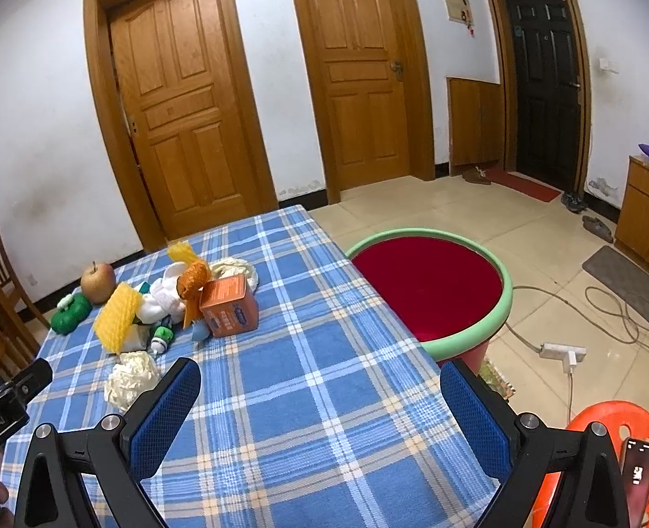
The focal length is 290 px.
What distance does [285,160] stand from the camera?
69.92 inches

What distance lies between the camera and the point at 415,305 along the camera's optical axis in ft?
1.660

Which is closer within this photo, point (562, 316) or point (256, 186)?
point (562, 316)

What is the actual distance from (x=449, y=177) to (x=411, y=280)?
7.125ft

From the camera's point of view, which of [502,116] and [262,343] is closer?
[262,343]

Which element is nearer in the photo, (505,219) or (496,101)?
(505,219)

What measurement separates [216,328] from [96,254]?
6.401 feet

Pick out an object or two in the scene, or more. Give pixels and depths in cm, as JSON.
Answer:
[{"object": "white power strip", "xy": [563, 354], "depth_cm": 66.0}]

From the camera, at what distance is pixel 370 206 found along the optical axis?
1908 millimetres

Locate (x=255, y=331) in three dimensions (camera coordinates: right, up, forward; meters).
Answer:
(-0.071, -0.069, 0.283)

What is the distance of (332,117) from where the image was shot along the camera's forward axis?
1.930m

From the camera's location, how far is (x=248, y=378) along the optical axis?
0.757 ft

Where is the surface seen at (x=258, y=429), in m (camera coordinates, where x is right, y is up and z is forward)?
(-0.051, -0.126, 0.187)

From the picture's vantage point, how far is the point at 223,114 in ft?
5.427

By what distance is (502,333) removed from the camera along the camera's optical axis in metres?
0.842

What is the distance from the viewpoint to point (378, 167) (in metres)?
2.263

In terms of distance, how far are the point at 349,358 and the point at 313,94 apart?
5.950 ft

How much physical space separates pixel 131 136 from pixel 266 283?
6.486 ft
